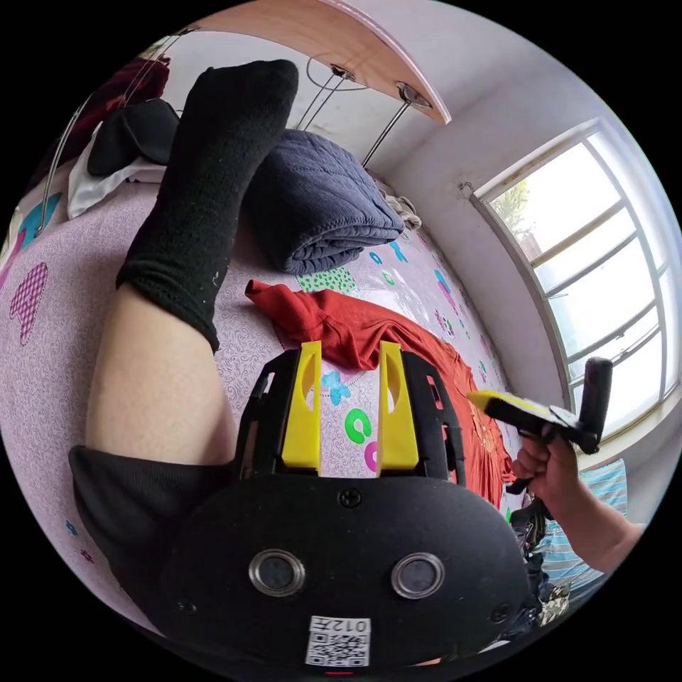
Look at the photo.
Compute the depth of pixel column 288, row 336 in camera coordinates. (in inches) Approximately 8.2 in.
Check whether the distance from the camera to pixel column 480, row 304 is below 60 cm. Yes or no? No.
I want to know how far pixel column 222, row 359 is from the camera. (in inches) Approximately 6.2 in.
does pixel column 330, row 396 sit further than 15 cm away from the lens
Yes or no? Yes.
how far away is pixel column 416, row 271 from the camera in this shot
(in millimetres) Approximately 577 mm.
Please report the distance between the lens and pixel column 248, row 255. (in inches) Approximately 8.5 in.
